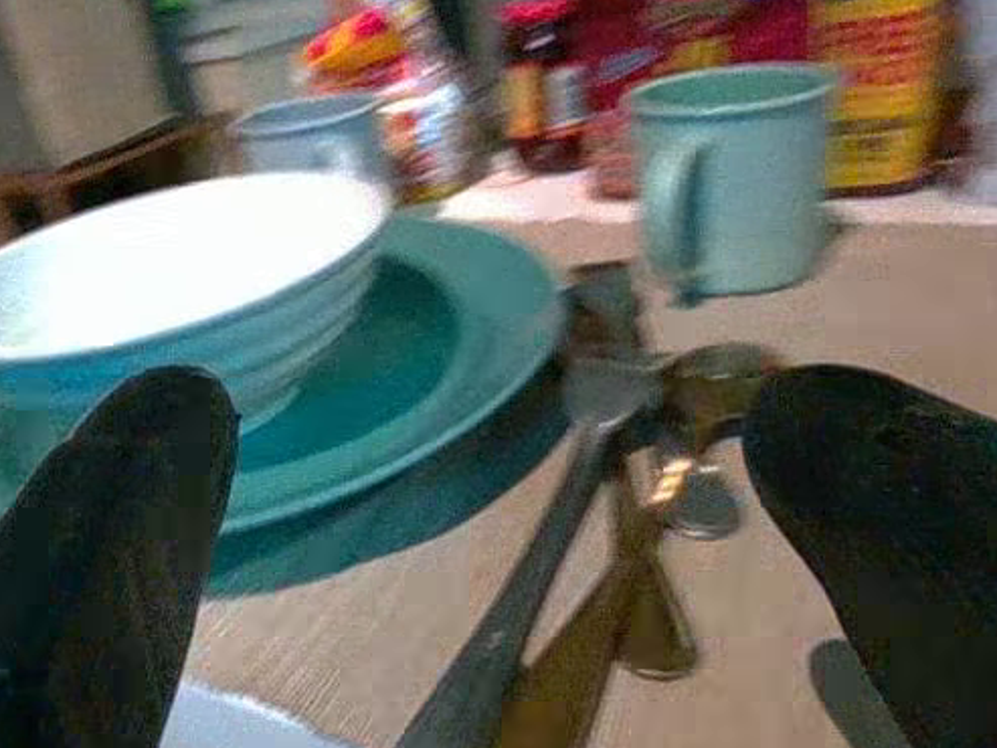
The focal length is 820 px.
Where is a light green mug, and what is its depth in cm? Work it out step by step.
Pixel: (731, 138)
Endpoints: (644, 193), (824, 167)
Size in the image = √((824 - 644)² + (193 - 167)²) = 182 px
True size ≈ 7.0 cm
Depth = focal length · true size / size in the image = 820 · 7.0 / 182 = 31.5 cm
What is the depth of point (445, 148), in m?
0.50
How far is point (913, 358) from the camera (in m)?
0.26
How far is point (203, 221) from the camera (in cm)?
33.6
